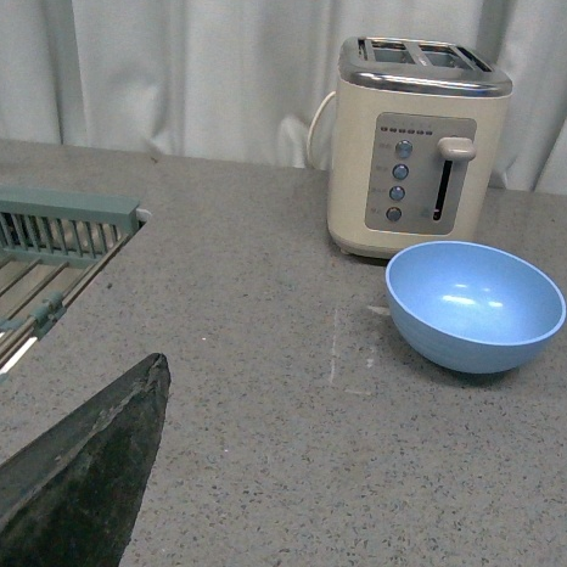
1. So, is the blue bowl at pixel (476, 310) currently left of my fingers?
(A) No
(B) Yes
(A) No
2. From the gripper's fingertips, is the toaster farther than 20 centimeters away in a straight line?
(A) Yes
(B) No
(A) Yes
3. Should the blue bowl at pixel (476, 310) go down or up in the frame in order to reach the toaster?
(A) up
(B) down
(A) up
